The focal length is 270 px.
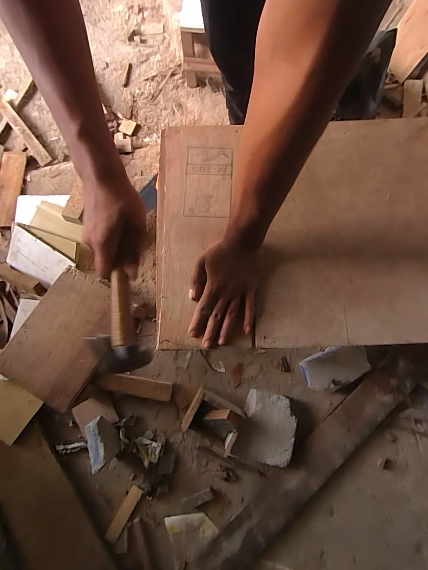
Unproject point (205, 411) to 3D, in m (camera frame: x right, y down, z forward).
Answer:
(-0.025, 0.375, 0.811)

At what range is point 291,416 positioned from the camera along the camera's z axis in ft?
2.781

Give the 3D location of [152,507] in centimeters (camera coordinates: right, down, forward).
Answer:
(-19.5, 70.2, 86.2)

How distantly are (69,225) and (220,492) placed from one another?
101.4 cm

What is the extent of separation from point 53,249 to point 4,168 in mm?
428

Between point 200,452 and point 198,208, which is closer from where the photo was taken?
point 198,208

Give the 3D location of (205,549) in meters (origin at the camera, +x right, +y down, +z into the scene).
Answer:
(-0.027, 0.823, 0.850)

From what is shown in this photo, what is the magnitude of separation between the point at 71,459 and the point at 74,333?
0.487 m

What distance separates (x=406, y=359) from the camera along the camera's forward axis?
87.5cm

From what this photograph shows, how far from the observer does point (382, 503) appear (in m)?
0.872

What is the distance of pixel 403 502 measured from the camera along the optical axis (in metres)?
0.868

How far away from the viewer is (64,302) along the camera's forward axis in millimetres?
724

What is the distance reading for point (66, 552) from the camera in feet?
2.609

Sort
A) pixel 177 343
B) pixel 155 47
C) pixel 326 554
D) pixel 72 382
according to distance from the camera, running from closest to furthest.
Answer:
pixel 177 343 → pixel 72 382 → pixel 326 554 → pixel 155 47

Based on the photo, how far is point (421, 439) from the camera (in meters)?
0.878

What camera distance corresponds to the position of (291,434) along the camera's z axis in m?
0.839

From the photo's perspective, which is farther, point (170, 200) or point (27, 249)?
point (27, 249)

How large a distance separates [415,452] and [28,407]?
1241mm

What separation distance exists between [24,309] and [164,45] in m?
1.207

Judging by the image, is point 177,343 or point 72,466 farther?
point 72,466

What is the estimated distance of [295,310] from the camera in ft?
1.417

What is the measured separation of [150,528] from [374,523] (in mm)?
709

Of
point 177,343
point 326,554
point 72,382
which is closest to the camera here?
point 177,343
